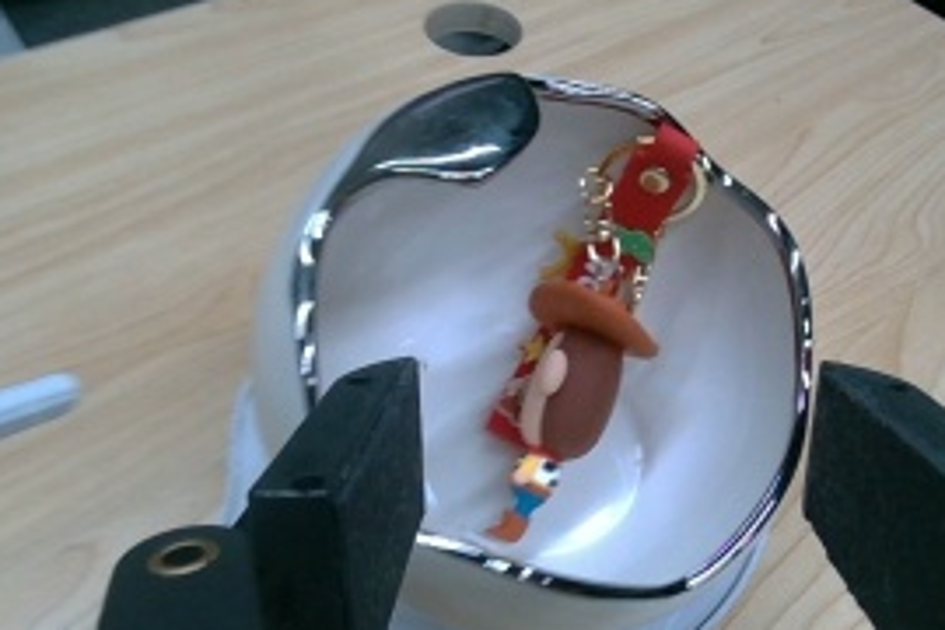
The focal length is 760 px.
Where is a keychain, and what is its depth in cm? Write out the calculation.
Location: (551, 414)
Endpoints: (523, 533), (656, 134)
Size in the image = √((656 − 523)² + (533 − 134)²) = 421 px
Actual size ≈ 11.1 cm
Distance from the camera = focal length × actual size ÷ size in the image = 760 × 11.1 ÷ 421 = 20.0 cm
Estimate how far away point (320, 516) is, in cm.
7.0
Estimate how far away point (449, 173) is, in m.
0.15
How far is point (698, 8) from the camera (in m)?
0.42
